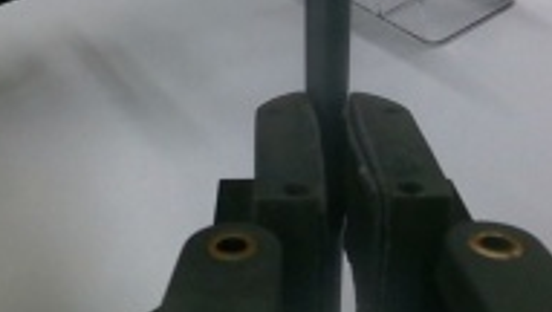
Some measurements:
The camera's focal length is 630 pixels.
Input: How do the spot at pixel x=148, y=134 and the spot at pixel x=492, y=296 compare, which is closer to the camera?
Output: spot at pixel x=492, y=296
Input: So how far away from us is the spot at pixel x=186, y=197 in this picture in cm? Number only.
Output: 26.6
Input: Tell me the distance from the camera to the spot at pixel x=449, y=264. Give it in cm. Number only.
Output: 6.9
